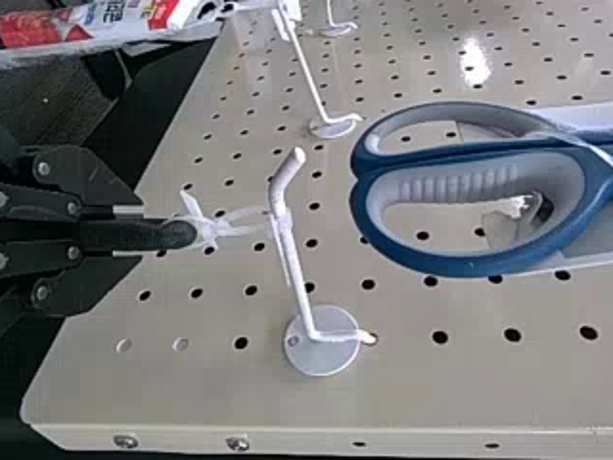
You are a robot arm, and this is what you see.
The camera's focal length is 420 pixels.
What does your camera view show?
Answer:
I can see a perforated board with white hooks on it, a pair of scissors with blue and grey handles, and a black gripper at the left edge.
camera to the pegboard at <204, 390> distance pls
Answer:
17.7 cm.
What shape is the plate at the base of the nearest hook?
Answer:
Round, like a disc
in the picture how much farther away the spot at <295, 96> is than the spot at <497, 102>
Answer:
5.1 cm.
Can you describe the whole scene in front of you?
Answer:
A pale board covered in small holes fills most of the view, with several white hooks attached to it. Blue and grey scissor handles are on the right, and a black gripper reaches in from the left. Part of a package with red and white printing is visible at the top left.
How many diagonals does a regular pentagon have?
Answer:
A regular pentagon has five diagonals.
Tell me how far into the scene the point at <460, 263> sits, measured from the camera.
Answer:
9.5 cm.
